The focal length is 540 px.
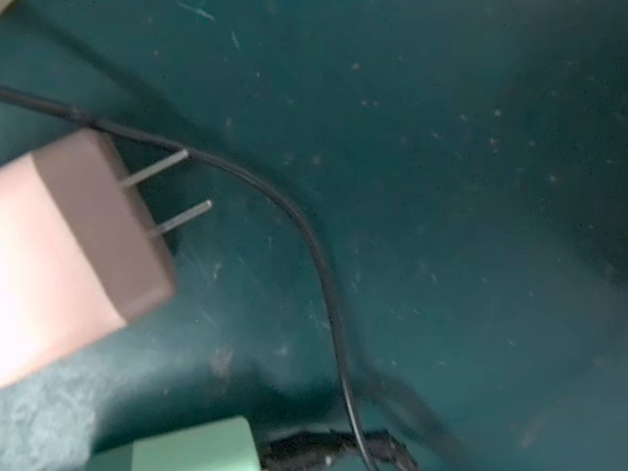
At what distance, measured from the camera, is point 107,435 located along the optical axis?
15.6 cm

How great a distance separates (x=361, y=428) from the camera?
0.16 meters

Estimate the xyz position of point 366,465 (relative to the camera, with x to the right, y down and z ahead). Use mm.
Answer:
(16, 65, 165)

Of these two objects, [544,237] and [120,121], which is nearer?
[120,121]

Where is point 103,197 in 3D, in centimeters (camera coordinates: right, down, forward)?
(-4.6, -0.8, 11.8)

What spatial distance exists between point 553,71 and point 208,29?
11.2 cm

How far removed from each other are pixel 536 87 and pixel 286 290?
102 mm

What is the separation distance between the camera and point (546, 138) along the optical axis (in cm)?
18.1

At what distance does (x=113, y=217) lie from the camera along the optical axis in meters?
0.12

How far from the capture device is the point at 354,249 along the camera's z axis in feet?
0.55

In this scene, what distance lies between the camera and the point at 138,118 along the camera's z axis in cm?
14.2

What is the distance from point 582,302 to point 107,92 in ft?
0.56

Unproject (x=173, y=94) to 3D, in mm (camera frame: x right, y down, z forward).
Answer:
(-38, -36, 144)

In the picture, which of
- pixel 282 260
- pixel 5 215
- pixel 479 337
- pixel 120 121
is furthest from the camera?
pixel 479 337

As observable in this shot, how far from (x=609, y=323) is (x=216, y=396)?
0.478 feet

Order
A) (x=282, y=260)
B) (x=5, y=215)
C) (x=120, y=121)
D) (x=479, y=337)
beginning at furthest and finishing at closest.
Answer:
(x=479, y=337) → (x=282, y=260) → (x=120, y=121) → (x=5, y=215)

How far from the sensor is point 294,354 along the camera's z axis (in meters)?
0.17

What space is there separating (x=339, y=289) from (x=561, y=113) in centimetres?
9.3

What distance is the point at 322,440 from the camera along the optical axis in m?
0.16

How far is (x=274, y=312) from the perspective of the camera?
0.539 feet

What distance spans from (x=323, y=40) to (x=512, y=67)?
0.210 feet

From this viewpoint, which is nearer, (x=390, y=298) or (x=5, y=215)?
(x=5, y=215)

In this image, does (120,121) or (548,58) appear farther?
(548,58)
